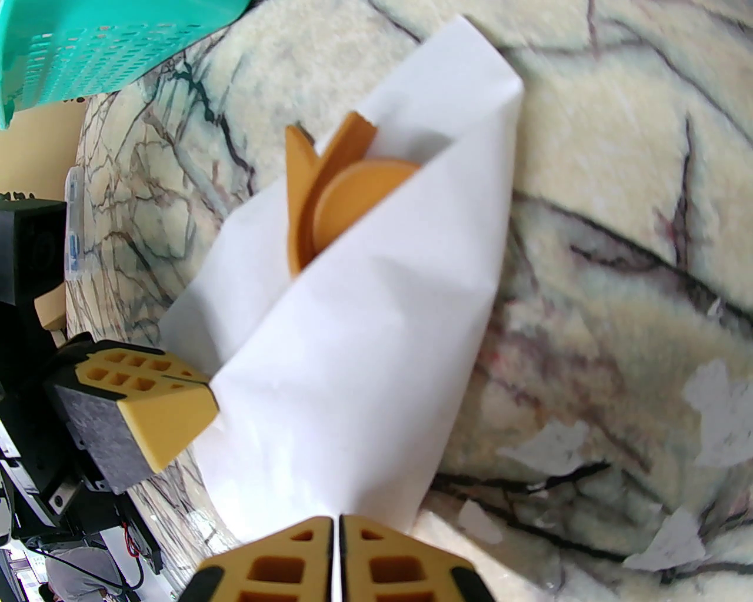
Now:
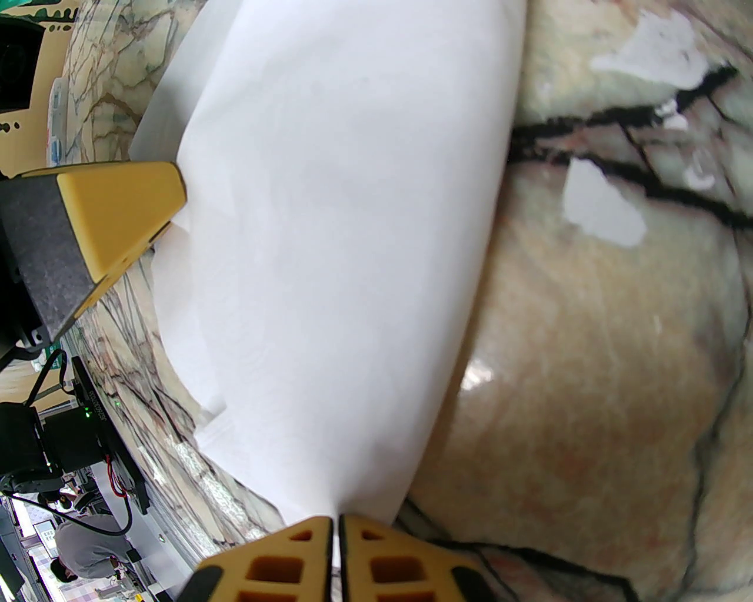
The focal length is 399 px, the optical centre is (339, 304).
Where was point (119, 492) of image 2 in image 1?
[132, 553]
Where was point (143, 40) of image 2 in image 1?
[161, 210]
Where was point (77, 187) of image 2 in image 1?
[136, 414]
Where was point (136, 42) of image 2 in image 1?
[155, 205]
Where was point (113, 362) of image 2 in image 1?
hidden
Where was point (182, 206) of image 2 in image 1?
[216, 416]
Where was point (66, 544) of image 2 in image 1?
[56, 572]
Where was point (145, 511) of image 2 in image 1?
[157, 572]
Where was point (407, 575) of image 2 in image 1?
on the gripper
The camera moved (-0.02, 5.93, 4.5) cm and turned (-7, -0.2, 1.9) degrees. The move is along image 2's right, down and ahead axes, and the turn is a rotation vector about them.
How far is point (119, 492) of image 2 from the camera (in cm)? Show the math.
Match in image 1: (132, 553)
Lens distortion: too large to triangulate
Depth by eye: about 31.9 cm
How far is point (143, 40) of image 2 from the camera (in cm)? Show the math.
Match in image 1: (161, 210)
Lens distortion: too large to triangulate
Depth by eye: about 14.0 cm
